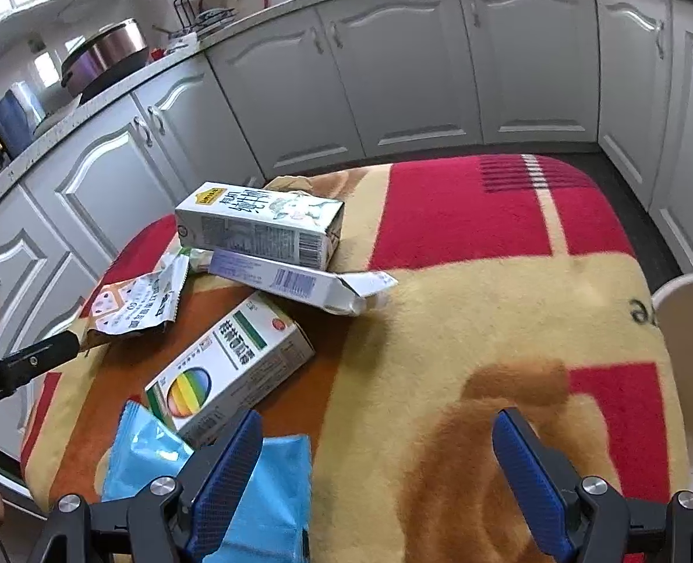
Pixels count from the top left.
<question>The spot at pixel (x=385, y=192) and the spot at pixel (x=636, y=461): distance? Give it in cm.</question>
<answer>27.4 cm</answer>
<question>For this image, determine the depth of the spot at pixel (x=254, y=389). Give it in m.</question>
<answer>0.193 m</answer>
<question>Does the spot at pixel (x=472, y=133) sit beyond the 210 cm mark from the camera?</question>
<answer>No</answer>
